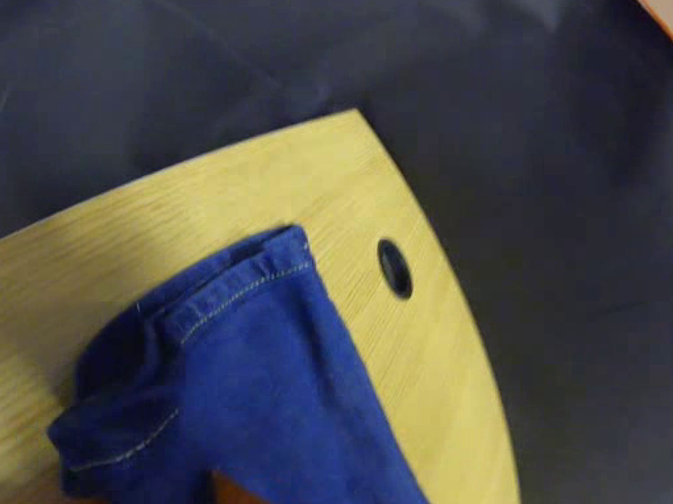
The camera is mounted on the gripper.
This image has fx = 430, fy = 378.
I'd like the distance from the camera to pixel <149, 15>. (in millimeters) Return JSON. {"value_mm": 347}
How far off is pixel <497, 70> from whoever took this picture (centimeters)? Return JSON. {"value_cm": 31.2}
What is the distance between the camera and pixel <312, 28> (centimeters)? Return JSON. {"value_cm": 34.6}
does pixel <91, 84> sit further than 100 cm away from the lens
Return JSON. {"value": false}
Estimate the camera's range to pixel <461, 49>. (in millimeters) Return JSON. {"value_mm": 314}
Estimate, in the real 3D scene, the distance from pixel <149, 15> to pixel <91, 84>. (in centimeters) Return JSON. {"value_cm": 12.9}
